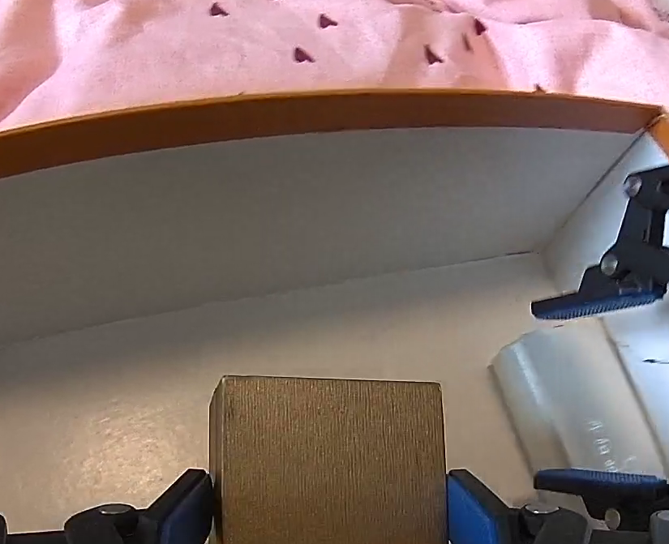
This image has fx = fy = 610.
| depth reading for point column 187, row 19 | 29.7 cm |
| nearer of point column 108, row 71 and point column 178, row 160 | point column 178, row 160 |
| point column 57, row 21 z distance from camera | 29.5 cm |
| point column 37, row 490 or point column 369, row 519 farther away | point column 37, row 490 |
